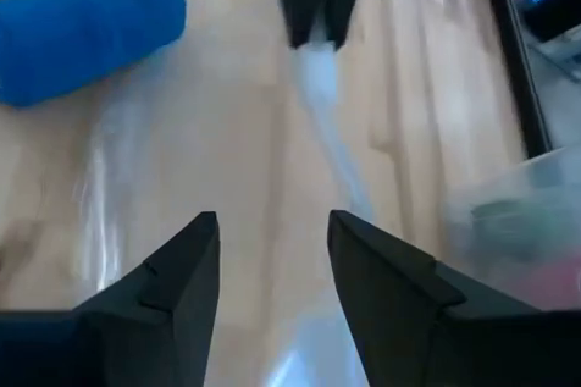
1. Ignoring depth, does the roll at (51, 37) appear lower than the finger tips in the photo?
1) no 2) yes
1
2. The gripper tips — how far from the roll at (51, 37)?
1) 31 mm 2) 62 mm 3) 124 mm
3
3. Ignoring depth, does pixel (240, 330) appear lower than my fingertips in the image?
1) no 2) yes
2
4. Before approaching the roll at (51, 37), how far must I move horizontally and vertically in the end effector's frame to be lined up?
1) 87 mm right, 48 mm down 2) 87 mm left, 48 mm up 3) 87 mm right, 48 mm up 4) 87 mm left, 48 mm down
2
